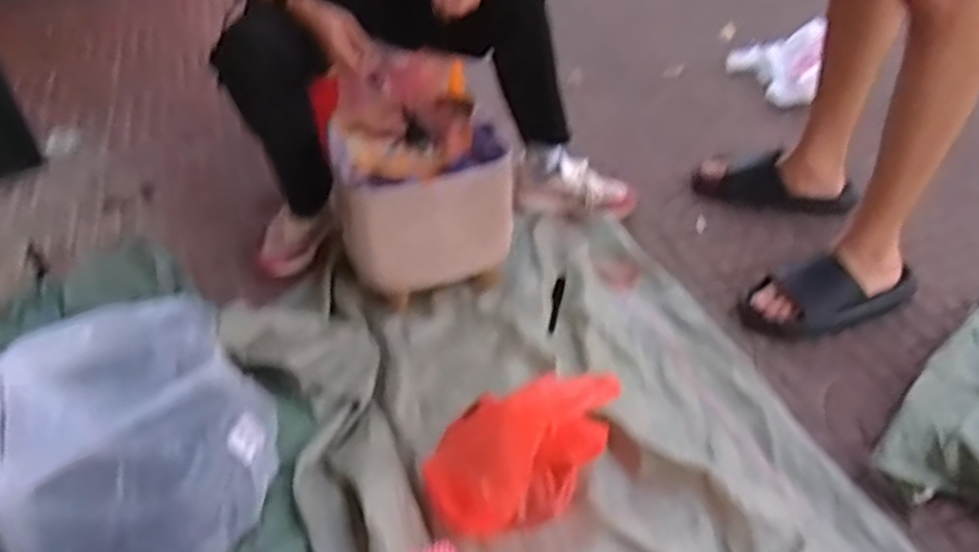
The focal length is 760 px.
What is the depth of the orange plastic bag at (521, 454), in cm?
90.4
